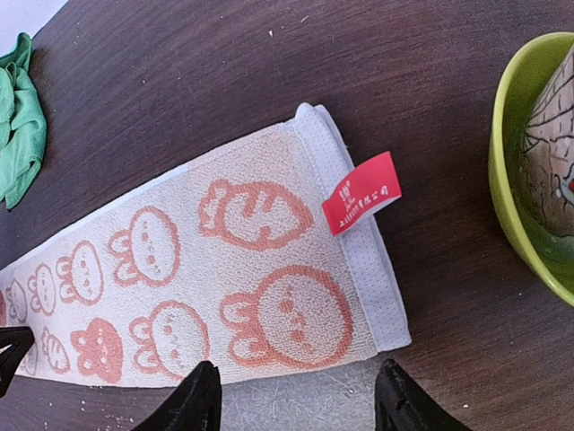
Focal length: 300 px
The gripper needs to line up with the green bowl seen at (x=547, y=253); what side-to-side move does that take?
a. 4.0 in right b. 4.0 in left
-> a
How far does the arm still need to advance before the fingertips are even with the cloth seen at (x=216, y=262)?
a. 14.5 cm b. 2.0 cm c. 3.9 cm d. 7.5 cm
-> d
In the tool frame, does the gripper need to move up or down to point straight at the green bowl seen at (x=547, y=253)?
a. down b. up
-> b
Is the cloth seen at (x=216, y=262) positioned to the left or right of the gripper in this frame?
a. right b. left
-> b
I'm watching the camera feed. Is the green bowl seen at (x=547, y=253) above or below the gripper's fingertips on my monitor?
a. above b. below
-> a
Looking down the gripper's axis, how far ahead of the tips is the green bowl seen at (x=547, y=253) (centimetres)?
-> 1.5 cm
